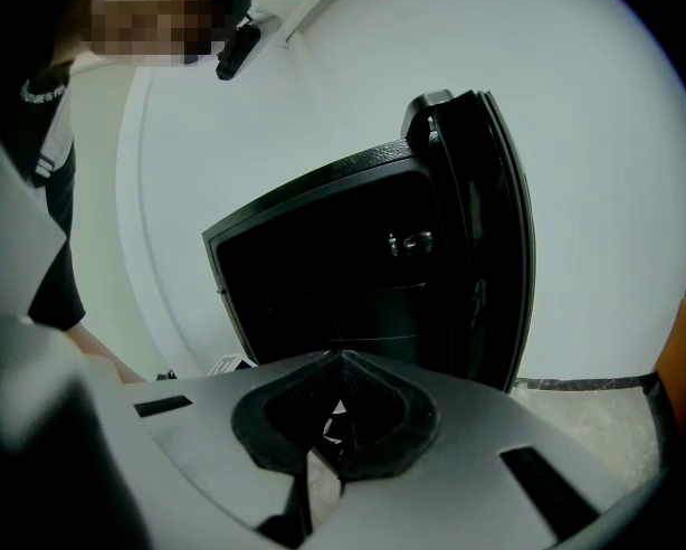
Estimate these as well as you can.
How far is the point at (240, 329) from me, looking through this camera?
Somewhere near 27.9 centimetres.
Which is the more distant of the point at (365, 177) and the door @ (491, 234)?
The point at (365, 177), I'd say.
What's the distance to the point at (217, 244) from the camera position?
About 24.2 centimetres from the camera.
